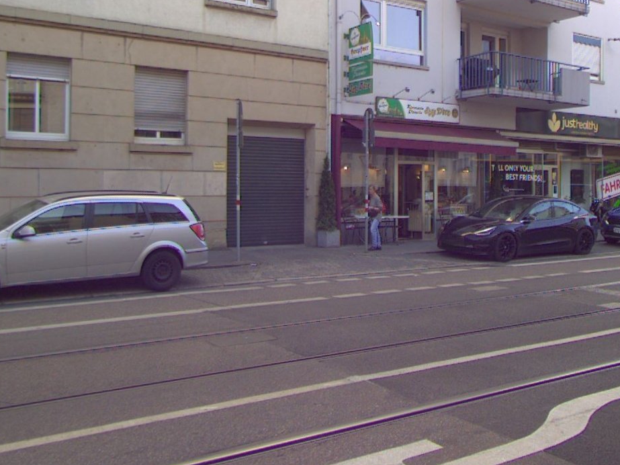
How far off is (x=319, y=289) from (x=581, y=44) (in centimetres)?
1691

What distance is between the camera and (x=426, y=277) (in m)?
11.3

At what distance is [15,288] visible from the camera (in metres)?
10.3

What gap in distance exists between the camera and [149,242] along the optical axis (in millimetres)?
10674

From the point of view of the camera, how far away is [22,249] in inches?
381

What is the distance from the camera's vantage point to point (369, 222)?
15.9 metres

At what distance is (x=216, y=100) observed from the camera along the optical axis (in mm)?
15209

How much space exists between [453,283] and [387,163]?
11.0 metres

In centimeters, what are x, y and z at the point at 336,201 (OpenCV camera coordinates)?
(70, -77, 1695)

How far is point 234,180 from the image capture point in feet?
44.8

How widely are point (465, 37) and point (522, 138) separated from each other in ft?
12.5

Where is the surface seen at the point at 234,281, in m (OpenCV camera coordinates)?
(-1.22, 0.77, 11.05)

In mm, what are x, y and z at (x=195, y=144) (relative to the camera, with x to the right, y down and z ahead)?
(-2589, -1931, 14996)

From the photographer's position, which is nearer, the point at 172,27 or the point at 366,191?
the point at 172,27

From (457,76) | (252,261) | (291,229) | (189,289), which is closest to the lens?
(189,289)

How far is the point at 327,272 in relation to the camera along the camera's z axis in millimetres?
12169

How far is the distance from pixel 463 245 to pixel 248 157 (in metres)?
5.51

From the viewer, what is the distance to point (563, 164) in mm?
24544

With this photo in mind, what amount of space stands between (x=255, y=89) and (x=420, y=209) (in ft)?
20.8

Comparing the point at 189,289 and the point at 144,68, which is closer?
the point at 189,289

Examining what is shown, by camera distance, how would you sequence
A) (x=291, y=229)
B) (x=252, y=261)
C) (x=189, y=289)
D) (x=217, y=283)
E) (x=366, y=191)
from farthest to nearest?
1. (x=291, y=229)
2. (x=366, y=191)
3. (x=252, y=261)
4. (x=217, y=283)
5. (x=189, y=289)

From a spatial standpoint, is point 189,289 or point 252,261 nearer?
point 189,289

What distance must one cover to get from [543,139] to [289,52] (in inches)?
444
